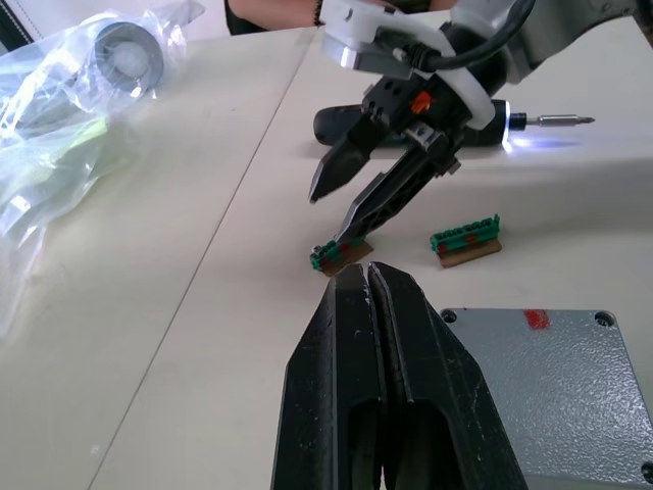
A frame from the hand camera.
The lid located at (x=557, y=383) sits 15.9 cm from the camera.
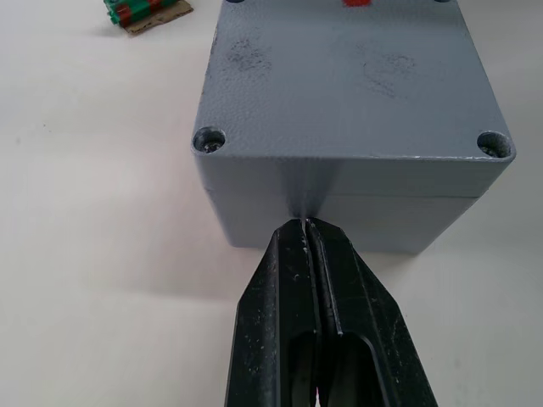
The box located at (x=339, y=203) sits 8.8 cm from the camera.
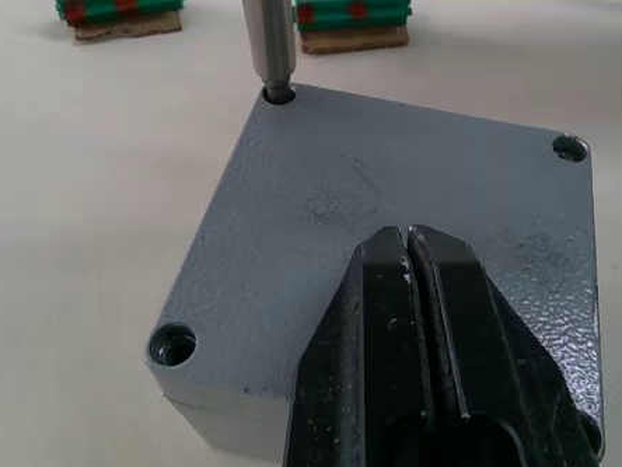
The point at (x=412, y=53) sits 20.6 cm from the camera.
